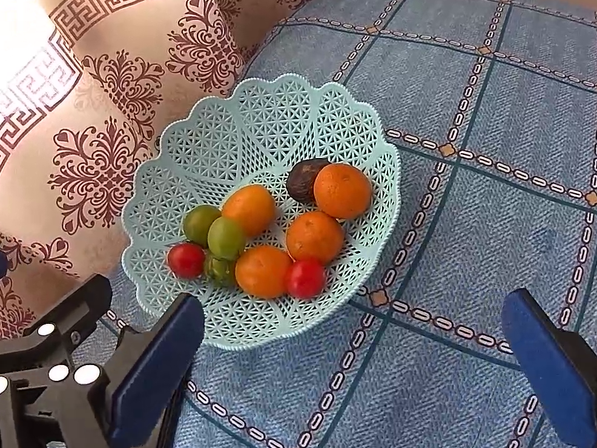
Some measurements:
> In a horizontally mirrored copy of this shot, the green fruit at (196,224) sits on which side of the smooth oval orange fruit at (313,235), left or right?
Right
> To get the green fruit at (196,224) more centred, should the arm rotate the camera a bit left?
Yes
